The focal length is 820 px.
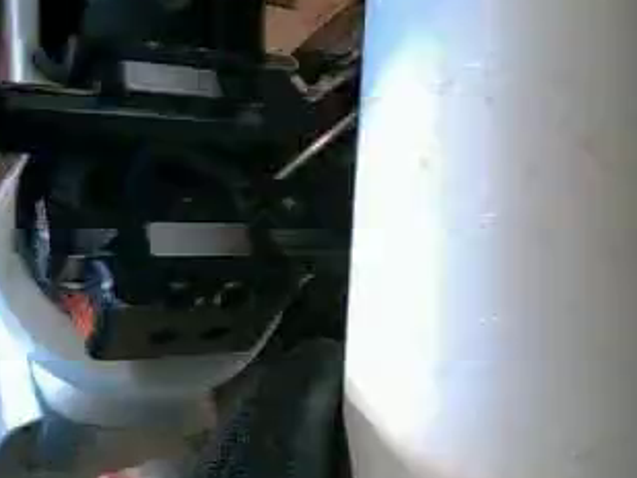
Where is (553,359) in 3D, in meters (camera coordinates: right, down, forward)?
(0.023, 0.012, 0.076)

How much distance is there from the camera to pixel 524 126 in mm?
83

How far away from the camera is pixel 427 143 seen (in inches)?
3.46

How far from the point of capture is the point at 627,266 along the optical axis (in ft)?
0.26

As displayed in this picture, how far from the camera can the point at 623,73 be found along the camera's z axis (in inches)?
3.36

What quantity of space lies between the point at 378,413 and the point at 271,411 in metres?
0.01

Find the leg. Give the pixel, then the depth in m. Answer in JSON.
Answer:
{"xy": [520, 213], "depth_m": 0.081}

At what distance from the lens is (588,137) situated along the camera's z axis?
0.08 metres

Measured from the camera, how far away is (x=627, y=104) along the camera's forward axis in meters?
0.09

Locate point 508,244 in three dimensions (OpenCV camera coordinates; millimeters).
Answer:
(19, 1, 80)

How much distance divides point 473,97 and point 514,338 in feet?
0.09

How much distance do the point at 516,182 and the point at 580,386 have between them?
0.02 m

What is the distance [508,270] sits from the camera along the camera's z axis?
0.260ft

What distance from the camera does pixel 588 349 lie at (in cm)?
7.6

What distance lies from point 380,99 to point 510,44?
1.7 cm
